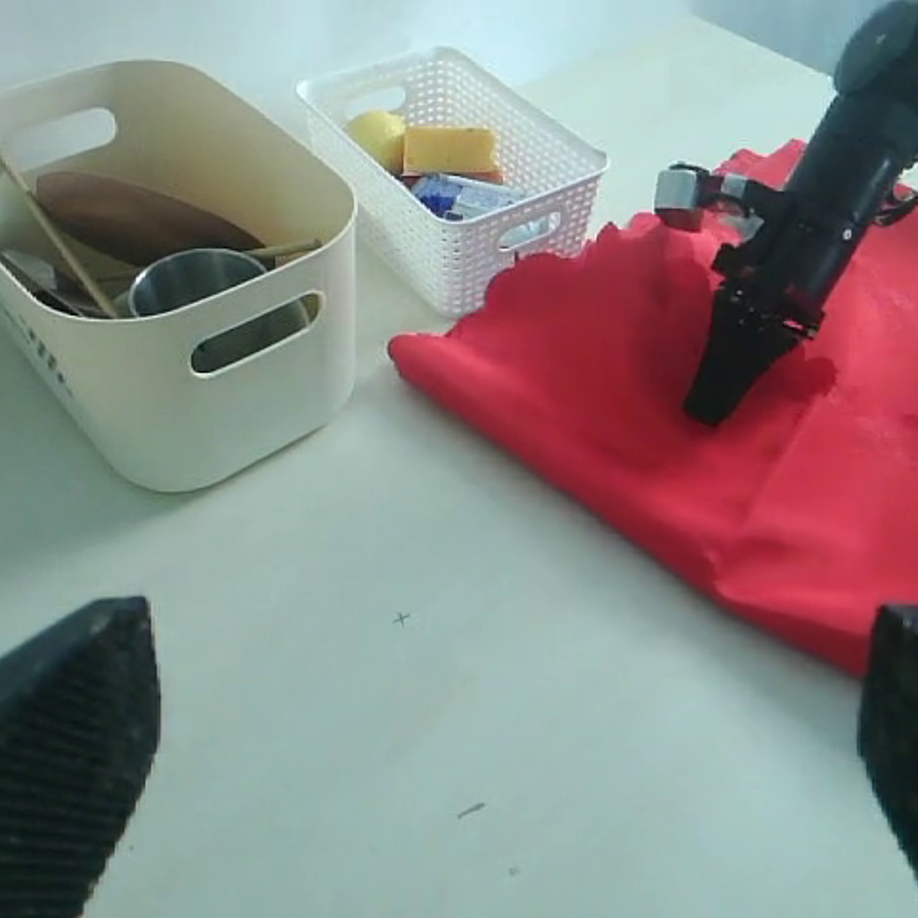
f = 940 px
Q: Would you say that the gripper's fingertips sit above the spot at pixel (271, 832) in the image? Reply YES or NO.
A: YES.
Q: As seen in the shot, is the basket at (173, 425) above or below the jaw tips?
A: The basket at (173, 425) appears above the jaw tips in the shot.
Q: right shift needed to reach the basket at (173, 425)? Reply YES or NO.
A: NO
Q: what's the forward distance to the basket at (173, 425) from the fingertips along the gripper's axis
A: About 36.1 cm along the axis.
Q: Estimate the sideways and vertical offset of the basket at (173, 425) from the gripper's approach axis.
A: Go 17.9 cm to the left and 10.6 cm down.
